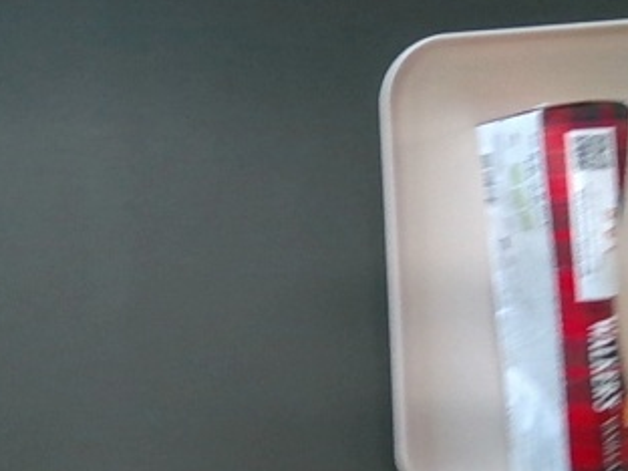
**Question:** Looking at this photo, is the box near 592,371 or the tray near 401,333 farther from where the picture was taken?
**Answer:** The tray, by depth.

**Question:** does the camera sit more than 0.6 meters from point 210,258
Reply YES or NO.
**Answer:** NO

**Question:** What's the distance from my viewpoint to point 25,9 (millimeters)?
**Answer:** Maybe 439 millimeters.

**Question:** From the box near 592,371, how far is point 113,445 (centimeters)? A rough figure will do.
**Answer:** Estimated: 27 centimeters.

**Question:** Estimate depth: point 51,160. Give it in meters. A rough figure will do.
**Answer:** Roughly 0.44 meters.

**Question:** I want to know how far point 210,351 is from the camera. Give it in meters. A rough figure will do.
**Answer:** Approximately 0.45 meters.

